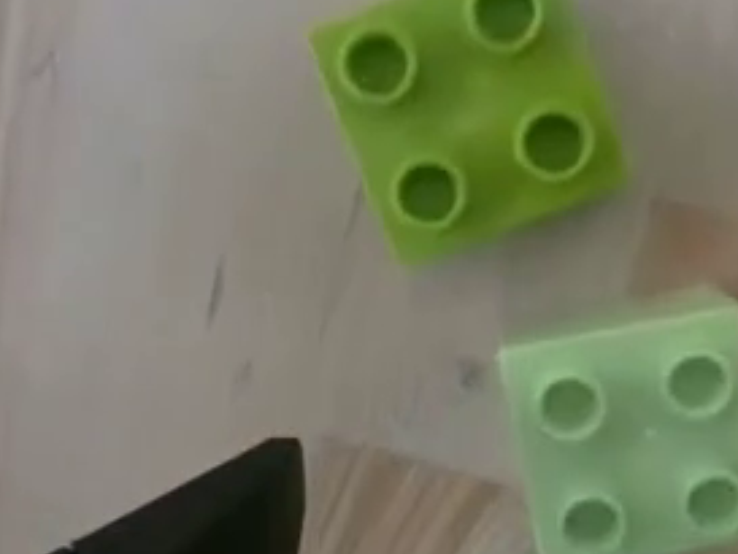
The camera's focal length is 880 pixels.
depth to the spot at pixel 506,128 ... 0.105 metres
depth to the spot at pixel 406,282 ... 0.131 metres
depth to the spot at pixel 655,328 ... 0.106 metres
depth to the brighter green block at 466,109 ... 0.106 metres
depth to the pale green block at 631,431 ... 0.109 metres
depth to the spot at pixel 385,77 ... 0.107 metres
